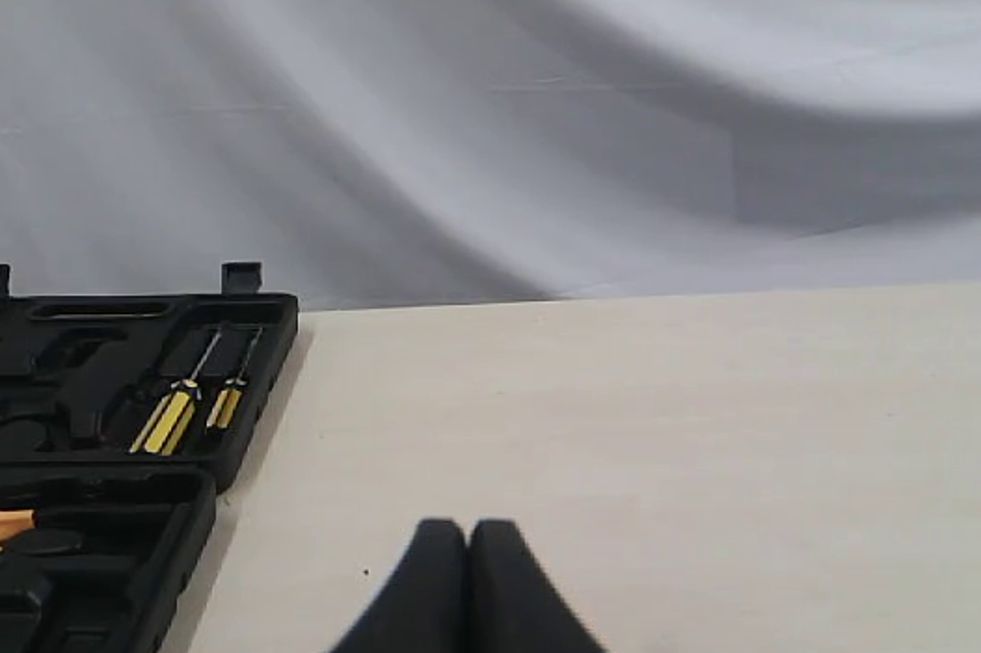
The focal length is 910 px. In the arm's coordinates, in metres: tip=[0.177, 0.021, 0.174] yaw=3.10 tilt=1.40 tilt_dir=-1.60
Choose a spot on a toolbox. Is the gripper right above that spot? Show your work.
Toolbox: pixel (36, 506)
Where the gripper would land: below the picture
Offset right in the picture ≈ -0.217 m
Offset up in the picture ≈ 0.279 m
Picture right, in the arm's axes = (cos(yaw), sin(yaw)) = (cos(3.10), sin(3.10)) = (-0.999, 0.042)
Picture up, in the arm's axes = (-sin(yaw), cos(yaw)) = (-0.042, -0.999)
Move = offset right × picture right + offset up × picture up = -0.217 × (-0.999, 0.042) + 0.279 × (-0.042, -0.999) = (0.205, -0.288) m
Goal = tip + move = (0.177, 0.021) + (0.205, -0.288) = (0.382, -0.267) m
Length of the move = √(0.205² + (-0.288)²) = 0.354 m
Lined up (within 0.02 m)? 0.354 ≥ 0.02, so no
